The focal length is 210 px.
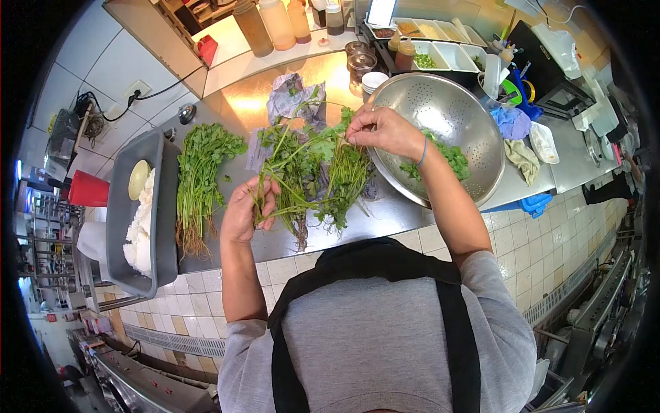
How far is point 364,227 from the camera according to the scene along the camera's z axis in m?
0.481

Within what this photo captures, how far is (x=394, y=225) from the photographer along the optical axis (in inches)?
18.95

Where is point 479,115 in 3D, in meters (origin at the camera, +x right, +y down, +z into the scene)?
(0.345, -0.246, 0.381)

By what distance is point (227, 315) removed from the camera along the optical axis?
33.0cm

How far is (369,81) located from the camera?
456 mm

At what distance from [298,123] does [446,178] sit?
1.355ft

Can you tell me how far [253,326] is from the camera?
0.289 m

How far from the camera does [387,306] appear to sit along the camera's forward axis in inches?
8.15

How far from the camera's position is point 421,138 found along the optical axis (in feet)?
0.838

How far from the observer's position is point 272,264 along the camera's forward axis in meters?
1.334

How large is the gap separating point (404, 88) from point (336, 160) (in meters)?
0.247

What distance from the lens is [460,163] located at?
0.444 meters

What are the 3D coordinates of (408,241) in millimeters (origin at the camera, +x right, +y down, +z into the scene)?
(434, 143, 1215)

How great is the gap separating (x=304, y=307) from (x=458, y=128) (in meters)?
0.541

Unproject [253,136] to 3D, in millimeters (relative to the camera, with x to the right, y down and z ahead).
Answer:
(-230, -224, 518)

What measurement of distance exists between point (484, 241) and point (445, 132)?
1.089ft

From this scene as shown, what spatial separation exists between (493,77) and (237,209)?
0.729 metres

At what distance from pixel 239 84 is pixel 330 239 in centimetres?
60.0
